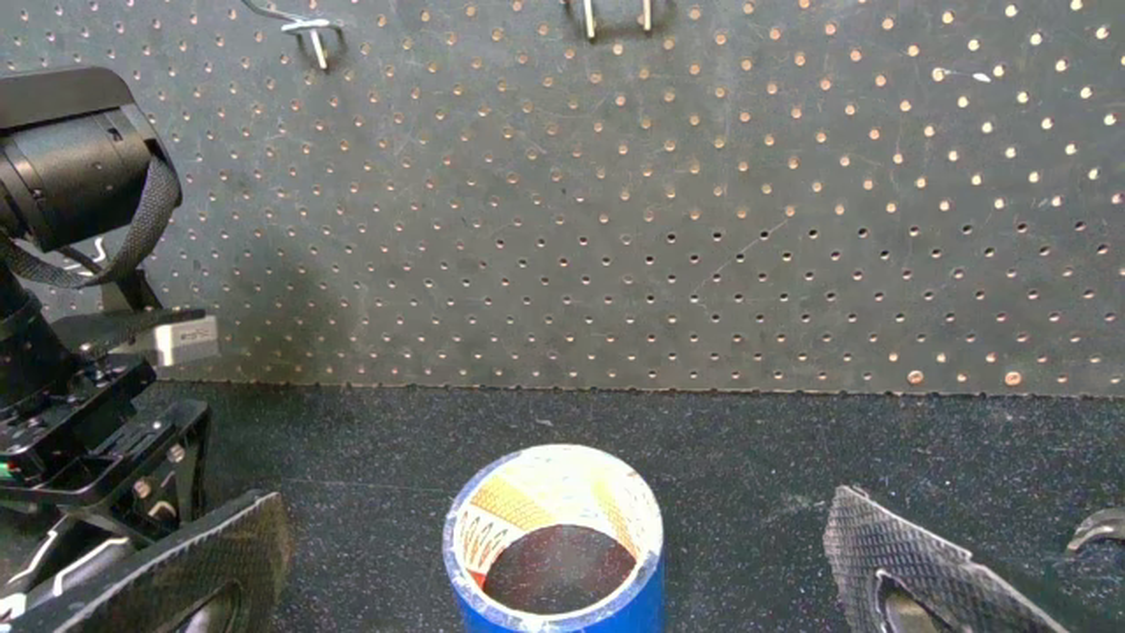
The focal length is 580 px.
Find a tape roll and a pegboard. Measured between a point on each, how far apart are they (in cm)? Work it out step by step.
Tape roll: at (559, 484), depth ≈ 27.2 cm
Pegboard: at (779, 194), depth ≈ 30.6 cm
Gap across the image ≈ 18.6 cm
Depth gap = 30.6 - 27.2 = 3.4 cm
Straight-line distance = √(gap across the image² + depth gap²) = √(18.6² + 3.4²) = 18.9 cm
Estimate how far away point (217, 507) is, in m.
0.328
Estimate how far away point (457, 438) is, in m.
0.357
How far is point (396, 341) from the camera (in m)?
0.398
